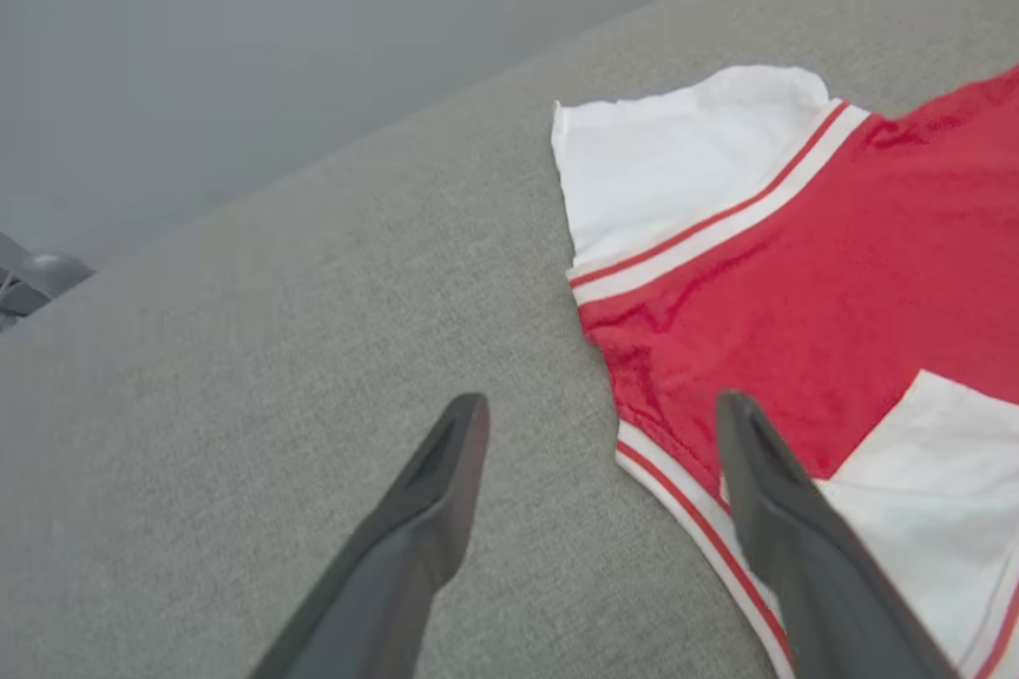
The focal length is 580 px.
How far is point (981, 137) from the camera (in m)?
0.261
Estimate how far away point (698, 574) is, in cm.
19.6
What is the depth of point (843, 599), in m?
0.065
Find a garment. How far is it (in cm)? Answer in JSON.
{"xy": [1000, 278], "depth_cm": 22.8}
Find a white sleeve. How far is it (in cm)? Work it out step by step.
Pixel: (670, 155)
Edge pixels: (561, 186), (811, 131)
Size in pixels = sqrt((811 - 561)^2 + (186 - 131)^2) = 256 px
True size: about 12.0 cm
Distance from the camera = focal length * true size / size in pixels = 580 * 12.0 / 256 = 27.2 cm
